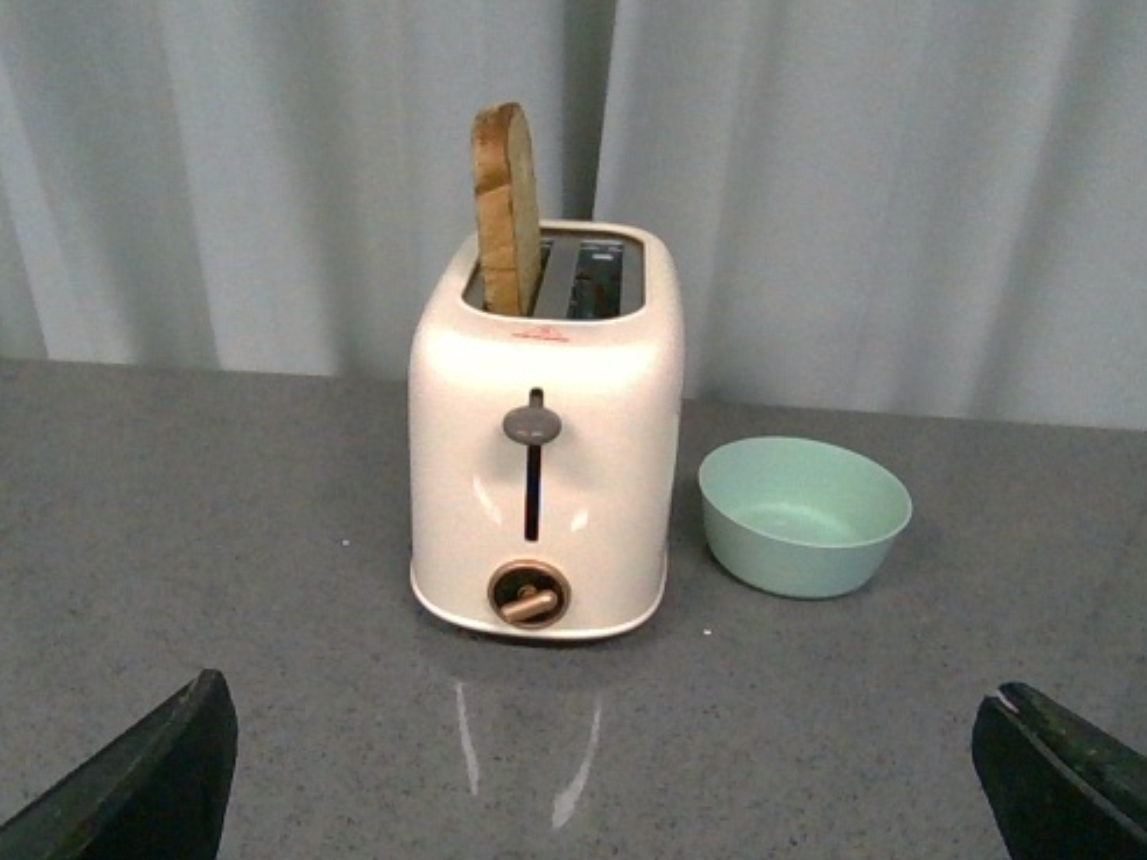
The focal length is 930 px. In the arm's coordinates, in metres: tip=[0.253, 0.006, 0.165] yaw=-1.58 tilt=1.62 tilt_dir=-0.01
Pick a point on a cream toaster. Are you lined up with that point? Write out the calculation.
Cream toaster: at (544, 418)
Where the gripper would land, going straight down: below the picture
Gap right in the picture ≈ 0.006 m
Gap up in the picture ≈ 0.278 m
Picture right, in the arm's axes = (cos(yaw), sin(yaw)) = (cos(-1.58), sin(-1.58)) = (-0.009, -1.000)
Picture up, in the arm's axes = (-sin(yaw), cos(yaw)) = (1.000, -0.009)
Move = gap right · picture right + gap up · picture up = 0.006 · (-0.009, -1.000) + 0.278 · (1.000, -0.009) = (0.278, -0.009) m
New position = tip + move = (0.253, 0.006) + (0.278, -0.009) = (0.531, -0.003) m
Length of the move = √(0.278² + (-0.009)²) = 0.278 m
Lined up (within 0.02 m)? 0.278 ≥ 0.02, so no
